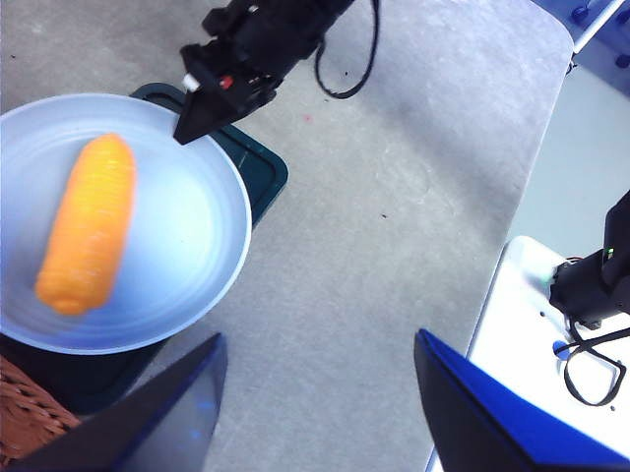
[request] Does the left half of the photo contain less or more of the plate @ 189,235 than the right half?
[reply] more
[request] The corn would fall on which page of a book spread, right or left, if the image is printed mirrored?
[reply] right
